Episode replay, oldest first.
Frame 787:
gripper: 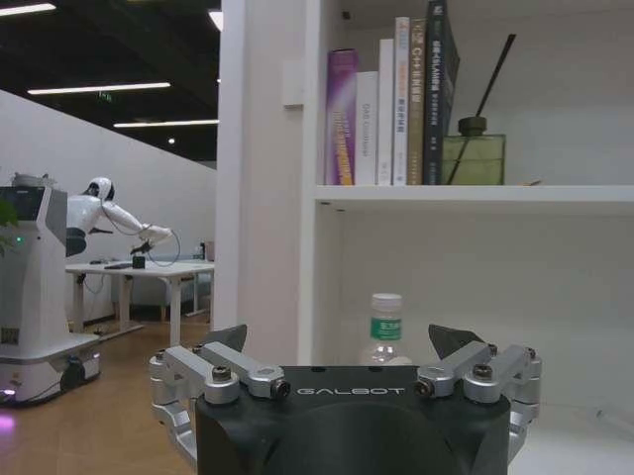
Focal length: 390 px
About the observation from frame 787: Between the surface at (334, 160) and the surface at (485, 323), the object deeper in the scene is the surface at (485, 323).
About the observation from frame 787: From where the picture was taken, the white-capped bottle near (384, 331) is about 50cm away.
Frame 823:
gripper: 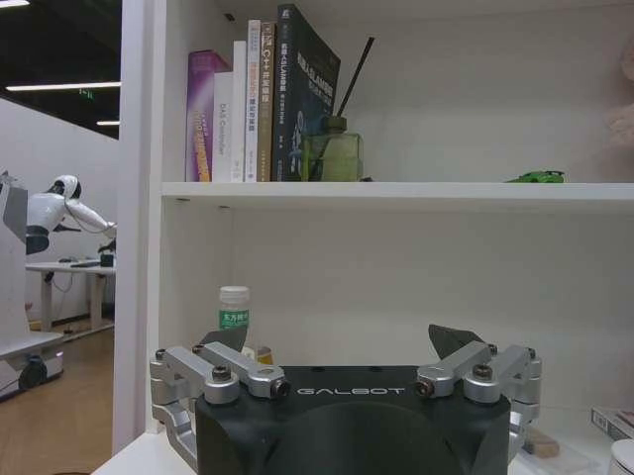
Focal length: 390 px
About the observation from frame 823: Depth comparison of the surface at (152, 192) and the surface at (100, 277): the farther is the surface at (100, 277).
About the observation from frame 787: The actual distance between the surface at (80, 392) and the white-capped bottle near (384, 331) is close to 261cm.
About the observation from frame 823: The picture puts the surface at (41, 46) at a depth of 602cm.
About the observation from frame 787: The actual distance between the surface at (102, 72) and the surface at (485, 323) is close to 754cm.
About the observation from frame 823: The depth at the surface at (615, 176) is 63cm.
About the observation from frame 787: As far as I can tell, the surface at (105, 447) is 180cm from the camera.
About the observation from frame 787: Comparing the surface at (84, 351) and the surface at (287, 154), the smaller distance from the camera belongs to the surface at (287, 154).
